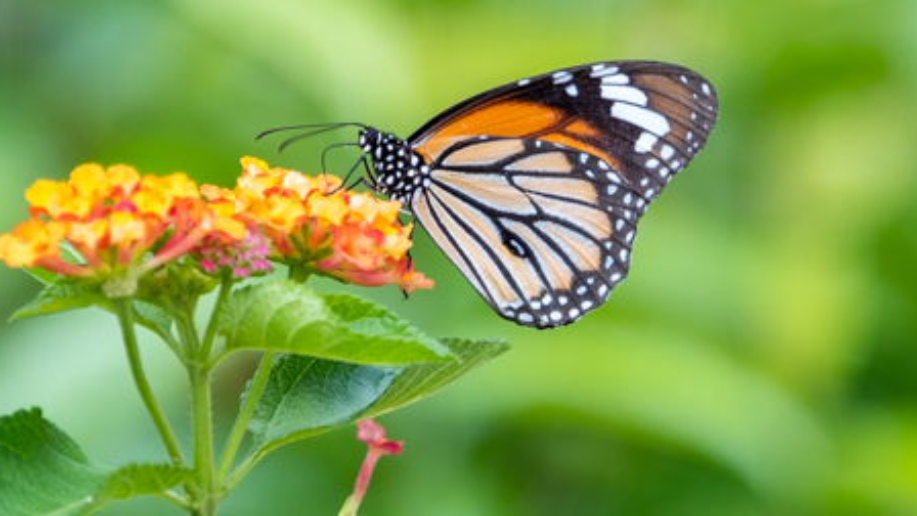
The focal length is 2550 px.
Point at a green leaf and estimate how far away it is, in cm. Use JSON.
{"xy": [353, 390], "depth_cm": 31.9}
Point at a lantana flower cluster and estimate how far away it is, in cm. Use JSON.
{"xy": [207, 228], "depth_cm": 29.9}
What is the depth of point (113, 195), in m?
0.305
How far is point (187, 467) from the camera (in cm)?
29.2
